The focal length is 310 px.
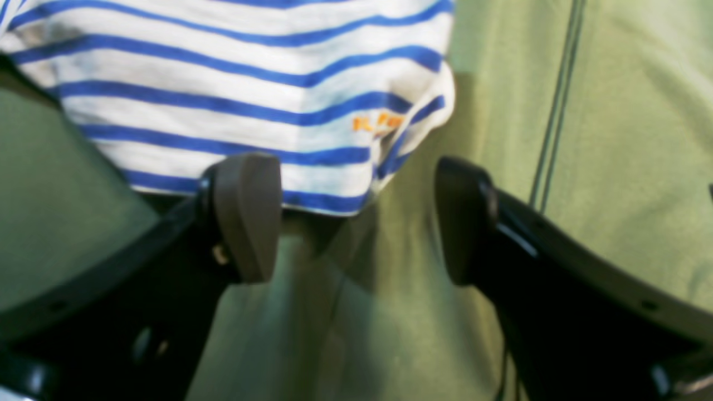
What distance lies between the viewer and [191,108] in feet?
0.45

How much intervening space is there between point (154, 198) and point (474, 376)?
0.17m

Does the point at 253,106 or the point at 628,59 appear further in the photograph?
the point at 628,59

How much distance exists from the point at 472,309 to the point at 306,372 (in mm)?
80

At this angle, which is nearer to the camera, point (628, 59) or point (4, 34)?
point (4, 34)

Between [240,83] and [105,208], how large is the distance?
0.271 ft

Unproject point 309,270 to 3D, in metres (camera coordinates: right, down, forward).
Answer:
(-0.021, 0.032, 0.140)

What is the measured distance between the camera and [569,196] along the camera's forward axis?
0.520ft

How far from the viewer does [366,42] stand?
0.14 m

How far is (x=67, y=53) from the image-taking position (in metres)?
0.13

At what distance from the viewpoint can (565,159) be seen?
16.2 centimetres

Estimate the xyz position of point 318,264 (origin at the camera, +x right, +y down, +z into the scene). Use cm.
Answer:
(-1.8, 2.9, 14.1)

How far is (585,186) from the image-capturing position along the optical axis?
16.1cm

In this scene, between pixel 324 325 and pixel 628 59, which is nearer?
pixel 324 325

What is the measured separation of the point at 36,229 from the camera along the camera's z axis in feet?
0.43

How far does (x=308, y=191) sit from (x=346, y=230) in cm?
2.6

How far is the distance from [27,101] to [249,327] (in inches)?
5.86

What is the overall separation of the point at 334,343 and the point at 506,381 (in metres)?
0.08

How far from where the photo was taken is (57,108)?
0.14m

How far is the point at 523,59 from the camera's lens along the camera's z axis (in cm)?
17.1

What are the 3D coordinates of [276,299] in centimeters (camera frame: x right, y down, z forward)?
(-3.6, 4.4, 13.6)
